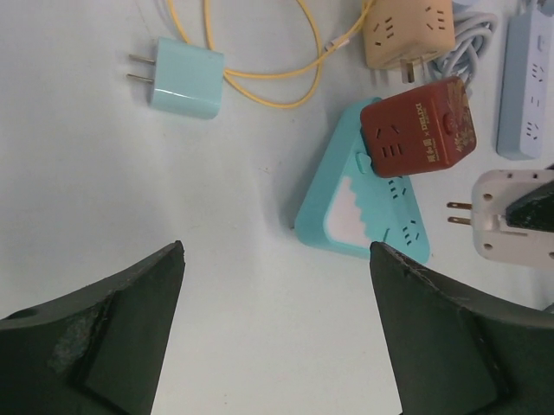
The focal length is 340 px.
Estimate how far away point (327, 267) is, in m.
0.287
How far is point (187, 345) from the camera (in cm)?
23.3
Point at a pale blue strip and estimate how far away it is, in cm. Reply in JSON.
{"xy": [525, 78], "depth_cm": 38.0}
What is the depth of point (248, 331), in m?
0.254
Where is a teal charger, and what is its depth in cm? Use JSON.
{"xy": [186, 79], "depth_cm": 21.0}
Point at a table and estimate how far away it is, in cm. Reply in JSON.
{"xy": [87, 191], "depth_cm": 20.8}
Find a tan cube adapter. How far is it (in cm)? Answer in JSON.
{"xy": [409, 29], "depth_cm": 26.1}
